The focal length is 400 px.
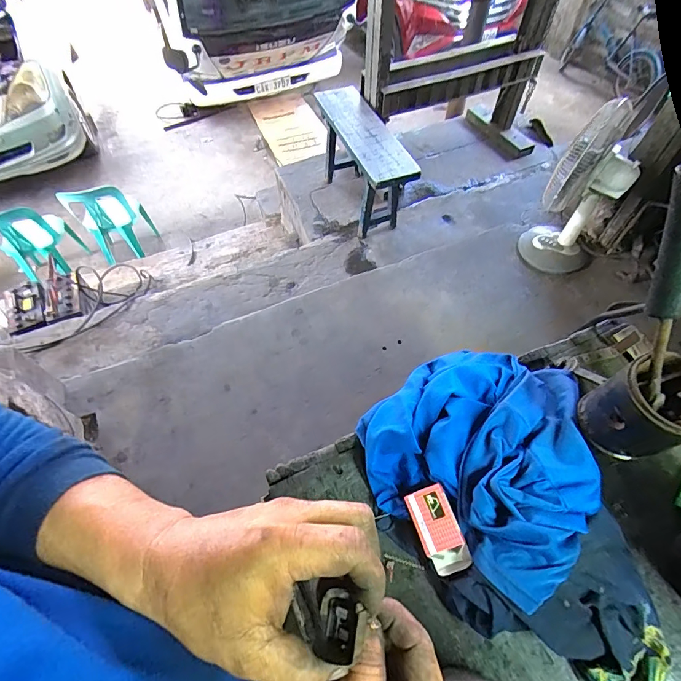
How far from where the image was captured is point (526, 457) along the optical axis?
1.411ft

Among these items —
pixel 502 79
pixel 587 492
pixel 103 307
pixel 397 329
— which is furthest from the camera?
pixel 502 79

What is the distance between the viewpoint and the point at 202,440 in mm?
1404

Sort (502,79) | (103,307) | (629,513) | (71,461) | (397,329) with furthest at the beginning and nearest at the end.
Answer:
(502,79), (103,307), (397,329), (629,513), (71,461)

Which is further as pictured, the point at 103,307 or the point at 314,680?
the point at 103,307

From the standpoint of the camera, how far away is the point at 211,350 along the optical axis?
1568mm

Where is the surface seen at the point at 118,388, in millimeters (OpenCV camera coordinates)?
(-825, 180, 1486)

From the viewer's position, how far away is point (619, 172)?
4.822 feet

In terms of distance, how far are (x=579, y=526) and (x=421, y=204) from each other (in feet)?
7.493

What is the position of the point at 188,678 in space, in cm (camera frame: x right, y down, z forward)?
(-8.6, 19.2, 22.7)

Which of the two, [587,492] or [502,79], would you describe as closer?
[587,492]

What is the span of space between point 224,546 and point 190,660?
3.06 inches

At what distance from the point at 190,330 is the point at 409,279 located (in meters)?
1.049

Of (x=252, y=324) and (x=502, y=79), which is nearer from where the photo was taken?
(x=252, y=324)

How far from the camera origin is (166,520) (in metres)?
0.257

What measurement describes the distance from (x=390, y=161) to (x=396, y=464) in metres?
1.746

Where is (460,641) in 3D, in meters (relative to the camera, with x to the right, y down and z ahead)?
(0.124, 0.312, 0.413)

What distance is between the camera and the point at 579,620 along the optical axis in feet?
1.229

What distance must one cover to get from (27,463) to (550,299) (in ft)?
6.164

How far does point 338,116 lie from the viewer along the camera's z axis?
2.071m

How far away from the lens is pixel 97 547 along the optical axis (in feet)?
0.780

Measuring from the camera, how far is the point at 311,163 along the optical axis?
249.9 centimetres

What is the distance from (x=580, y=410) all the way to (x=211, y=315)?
5.703 feet
